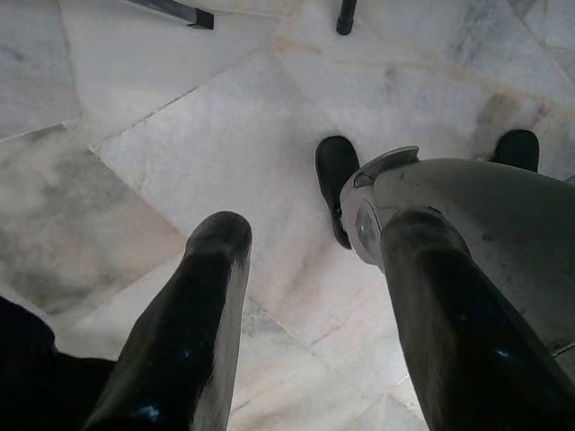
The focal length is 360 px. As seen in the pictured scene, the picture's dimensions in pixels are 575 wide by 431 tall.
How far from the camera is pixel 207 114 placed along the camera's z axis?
1.940ft

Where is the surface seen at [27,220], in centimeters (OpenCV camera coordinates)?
(-45.9, 1.0, 63.3)

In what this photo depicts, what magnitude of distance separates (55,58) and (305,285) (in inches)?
21.81

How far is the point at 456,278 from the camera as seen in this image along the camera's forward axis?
0.224ft

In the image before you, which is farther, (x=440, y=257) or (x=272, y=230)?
(x=272, y=230)

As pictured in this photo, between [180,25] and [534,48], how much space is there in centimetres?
55.4

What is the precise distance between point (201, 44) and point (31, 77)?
279 millimetres

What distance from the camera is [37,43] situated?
56.3 centimetres

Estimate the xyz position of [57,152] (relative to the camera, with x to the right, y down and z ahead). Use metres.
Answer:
(-0.388, -0.105, 0.604)

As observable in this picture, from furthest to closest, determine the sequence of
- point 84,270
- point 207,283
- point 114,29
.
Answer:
point 84,270 → point 114,29 → point 207,283

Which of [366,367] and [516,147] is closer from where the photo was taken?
[516,147]

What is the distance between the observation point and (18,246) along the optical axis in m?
0.644

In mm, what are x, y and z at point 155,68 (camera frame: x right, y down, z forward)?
(-210, -232, 572)

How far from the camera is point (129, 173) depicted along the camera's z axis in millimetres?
613

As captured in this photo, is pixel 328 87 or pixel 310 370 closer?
pixel 328 87

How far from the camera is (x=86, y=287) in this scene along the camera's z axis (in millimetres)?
665

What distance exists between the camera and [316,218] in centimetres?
63.2

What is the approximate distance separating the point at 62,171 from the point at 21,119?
0.102 meters

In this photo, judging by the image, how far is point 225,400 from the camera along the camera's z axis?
0.241ft

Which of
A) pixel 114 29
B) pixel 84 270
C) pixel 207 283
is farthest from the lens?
pixel 84 270

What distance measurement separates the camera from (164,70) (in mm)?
573

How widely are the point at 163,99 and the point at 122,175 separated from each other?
0.148 meters

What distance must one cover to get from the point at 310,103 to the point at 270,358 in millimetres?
473
